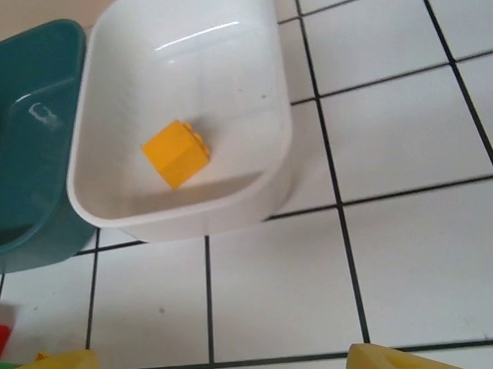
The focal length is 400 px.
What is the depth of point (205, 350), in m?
0.267
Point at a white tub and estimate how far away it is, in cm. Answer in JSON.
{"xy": [185, 50], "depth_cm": 38.9}
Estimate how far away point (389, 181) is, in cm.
27.2
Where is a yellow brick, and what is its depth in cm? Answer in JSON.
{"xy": [178, 154], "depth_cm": 30.2}
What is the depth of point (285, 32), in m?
0.362
